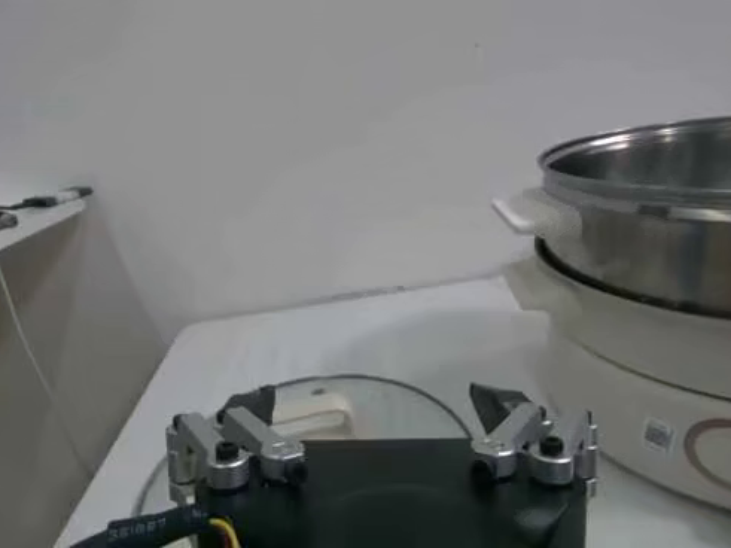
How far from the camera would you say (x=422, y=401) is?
48.7 centimetres

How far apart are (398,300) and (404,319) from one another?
61 mm

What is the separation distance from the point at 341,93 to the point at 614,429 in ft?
1.657

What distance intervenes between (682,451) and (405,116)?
0.499 meters

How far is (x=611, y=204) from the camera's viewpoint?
314 mm

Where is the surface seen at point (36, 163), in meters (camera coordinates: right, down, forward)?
(-0.461, -0.155, 0.664)

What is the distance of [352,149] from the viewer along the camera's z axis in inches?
26.78

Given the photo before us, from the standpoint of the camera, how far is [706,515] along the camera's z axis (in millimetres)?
331

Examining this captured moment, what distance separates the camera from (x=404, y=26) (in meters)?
0.631

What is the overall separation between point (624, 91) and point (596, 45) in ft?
0.243

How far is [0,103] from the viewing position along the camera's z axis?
635 millimetres

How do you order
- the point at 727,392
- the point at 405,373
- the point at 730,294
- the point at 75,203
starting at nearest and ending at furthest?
the point at 730,294 < the point at 727,392 < the point at 405,373 < the point at 75,203

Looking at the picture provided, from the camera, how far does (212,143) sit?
2.193 feet

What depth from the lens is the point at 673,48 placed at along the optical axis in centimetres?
65.8

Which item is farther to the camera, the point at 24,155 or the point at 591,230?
the point at 24,155

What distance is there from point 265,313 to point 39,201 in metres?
0.334

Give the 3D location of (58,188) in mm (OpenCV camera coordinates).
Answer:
(-437, -122, 677)

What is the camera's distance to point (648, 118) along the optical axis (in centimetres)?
68.7

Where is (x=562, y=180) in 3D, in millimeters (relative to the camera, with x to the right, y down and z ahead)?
(138, -66, 354)

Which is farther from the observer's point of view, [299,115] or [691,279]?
[299,115]

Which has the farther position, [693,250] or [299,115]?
[299,115]

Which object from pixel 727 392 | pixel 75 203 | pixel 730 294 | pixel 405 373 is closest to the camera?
pixel 730 294

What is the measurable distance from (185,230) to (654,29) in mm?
685
